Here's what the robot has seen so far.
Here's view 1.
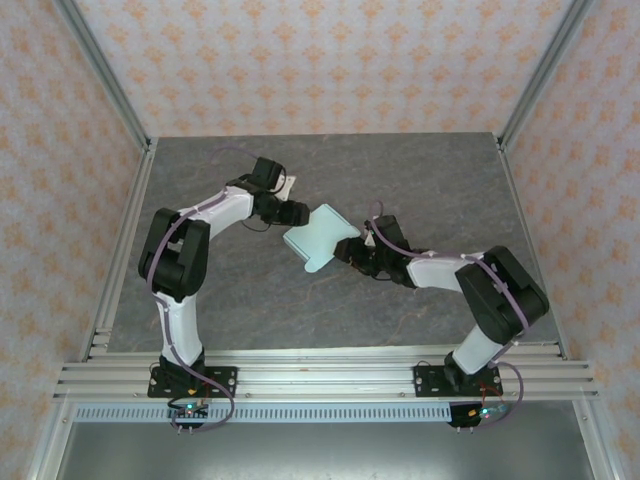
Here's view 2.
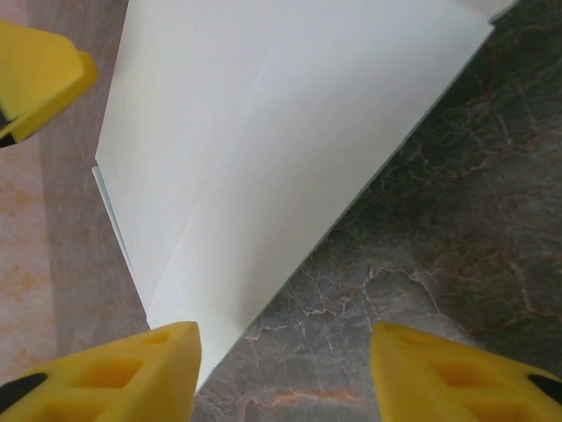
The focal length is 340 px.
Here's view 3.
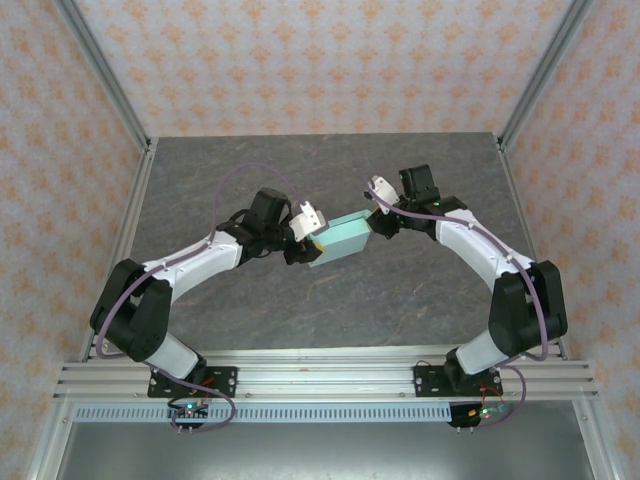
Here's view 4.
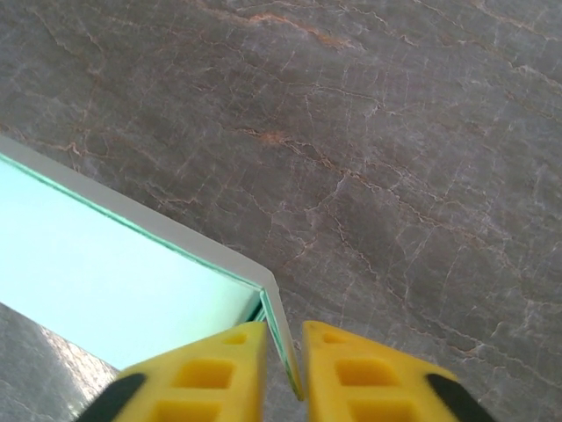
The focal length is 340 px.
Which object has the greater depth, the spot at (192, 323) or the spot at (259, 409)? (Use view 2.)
The spot at (259, 409)
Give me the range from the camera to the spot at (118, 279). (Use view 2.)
About 303 mm
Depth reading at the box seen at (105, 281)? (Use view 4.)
About 100 mm
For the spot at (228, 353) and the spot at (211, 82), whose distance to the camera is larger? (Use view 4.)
The spot at (211, 82)
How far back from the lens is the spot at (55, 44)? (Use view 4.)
About 286 mm
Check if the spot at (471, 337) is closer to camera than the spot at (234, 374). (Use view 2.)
Yes
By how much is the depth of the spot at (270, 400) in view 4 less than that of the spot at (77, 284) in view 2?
203 mm
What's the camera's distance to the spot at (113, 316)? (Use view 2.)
About 319 mm
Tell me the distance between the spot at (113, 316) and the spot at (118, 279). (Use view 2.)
About 44 mm
